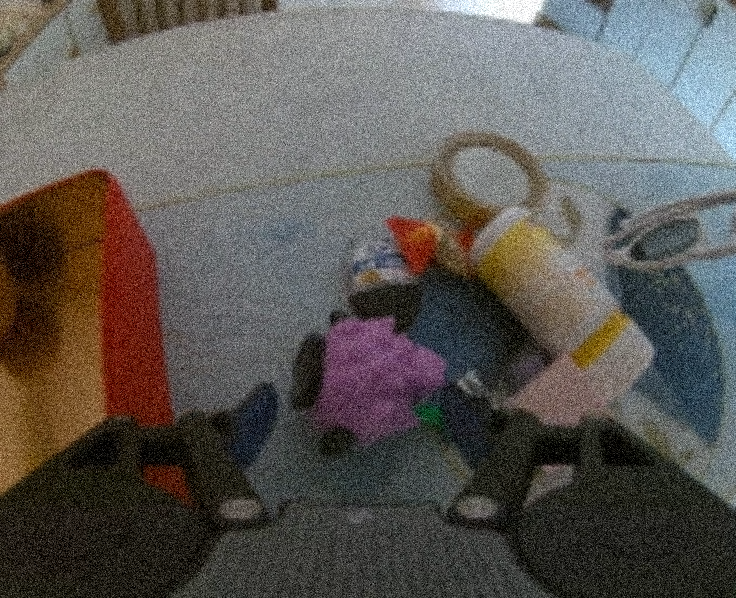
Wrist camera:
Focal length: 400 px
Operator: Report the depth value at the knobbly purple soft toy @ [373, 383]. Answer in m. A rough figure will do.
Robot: 0.14 m
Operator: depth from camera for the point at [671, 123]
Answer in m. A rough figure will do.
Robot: 0.37 m
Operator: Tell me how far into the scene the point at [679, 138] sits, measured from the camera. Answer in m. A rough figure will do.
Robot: 0.35 m
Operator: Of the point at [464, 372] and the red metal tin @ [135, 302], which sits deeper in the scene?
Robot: the point at [464, 372]
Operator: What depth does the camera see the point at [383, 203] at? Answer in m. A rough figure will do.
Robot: 0.24 m
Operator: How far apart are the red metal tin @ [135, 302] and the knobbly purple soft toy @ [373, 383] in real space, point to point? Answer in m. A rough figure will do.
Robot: 0.11 m
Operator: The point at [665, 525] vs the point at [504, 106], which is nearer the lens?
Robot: the point at [665, 525]
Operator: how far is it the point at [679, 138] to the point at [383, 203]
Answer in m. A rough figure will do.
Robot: 0.42 m
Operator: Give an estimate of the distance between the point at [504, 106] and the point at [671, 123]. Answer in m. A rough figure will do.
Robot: 0.28 m
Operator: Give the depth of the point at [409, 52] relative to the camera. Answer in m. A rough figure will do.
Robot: 0.35 m
